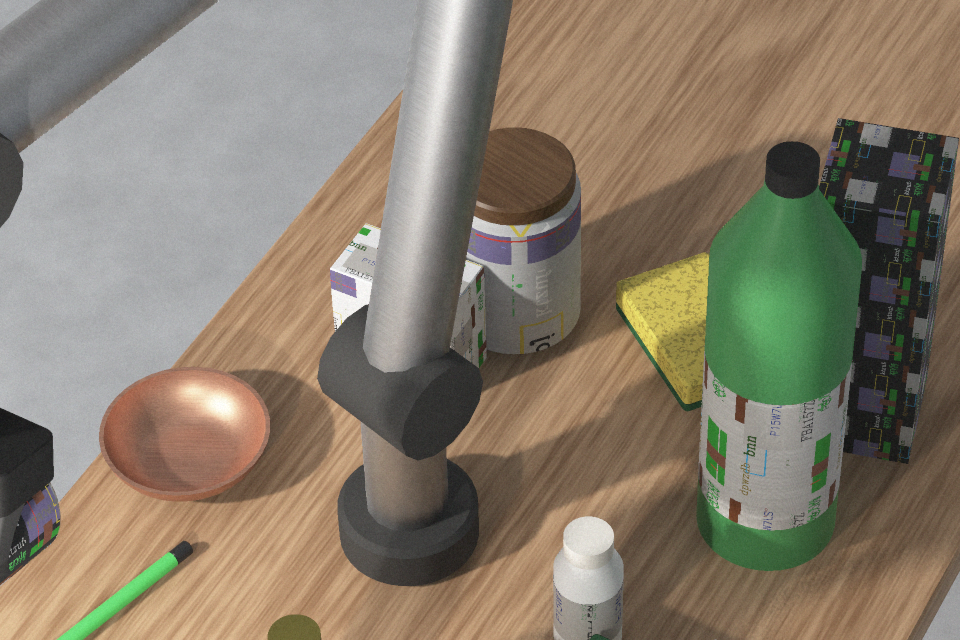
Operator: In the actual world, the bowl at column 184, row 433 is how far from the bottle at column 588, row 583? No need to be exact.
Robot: ~0.3 m
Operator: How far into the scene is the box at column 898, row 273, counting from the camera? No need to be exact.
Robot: ~1.7 m
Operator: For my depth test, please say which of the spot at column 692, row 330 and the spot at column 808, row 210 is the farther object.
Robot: The spot at column 692, row 330
